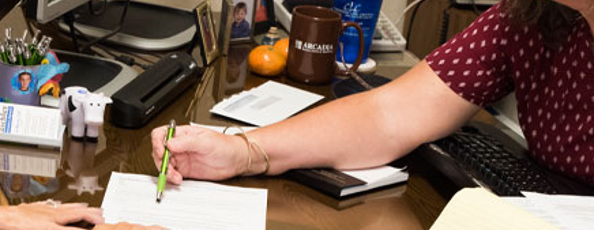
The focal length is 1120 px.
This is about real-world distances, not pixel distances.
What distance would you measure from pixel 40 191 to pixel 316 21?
0.70m

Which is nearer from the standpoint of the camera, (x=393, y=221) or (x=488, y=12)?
(x=393, y=221)

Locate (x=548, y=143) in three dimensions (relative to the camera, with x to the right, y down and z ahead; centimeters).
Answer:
(38, 4, 170)

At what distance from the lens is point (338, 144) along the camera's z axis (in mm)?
1588

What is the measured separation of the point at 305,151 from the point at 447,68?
0.29m

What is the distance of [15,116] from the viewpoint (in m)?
1.54

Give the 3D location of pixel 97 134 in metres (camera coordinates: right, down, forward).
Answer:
(-0.28, 0.03, 1.59)

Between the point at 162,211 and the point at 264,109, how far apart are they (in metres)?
0.46

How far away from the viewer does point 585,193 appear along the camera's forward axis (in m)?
1.60

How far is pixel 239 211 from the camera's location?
1394mm

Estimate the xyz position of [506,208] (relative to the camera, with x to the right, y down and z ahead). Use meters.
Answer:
(0.23, 0.10, 1.25)

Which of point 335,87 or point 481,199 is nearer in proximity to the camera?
point 481,199

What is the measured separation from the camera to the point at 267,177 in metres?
1.54

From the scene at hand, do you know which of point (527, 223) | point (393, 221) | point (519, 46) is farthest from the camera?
point (519, 46)

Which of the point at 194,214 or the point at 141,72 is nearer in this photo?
the point at 194,214

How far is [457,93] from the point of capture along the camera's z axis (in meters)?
1.70

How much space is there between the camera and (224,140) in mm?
1491

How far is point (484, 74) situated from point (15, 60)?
69 cm

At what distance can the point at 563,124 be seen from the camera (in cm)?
167

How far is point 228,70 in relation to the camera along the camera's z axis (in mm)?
2015

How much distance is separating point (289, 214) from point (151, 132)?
29 centimetres

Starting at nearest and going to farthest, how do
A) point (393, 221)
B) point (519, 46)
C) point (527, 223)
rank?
1. point (527, 223)
2. point (393, 221)
3. point (519, 46)

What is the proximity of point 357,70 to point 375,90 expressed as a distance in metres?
0.43
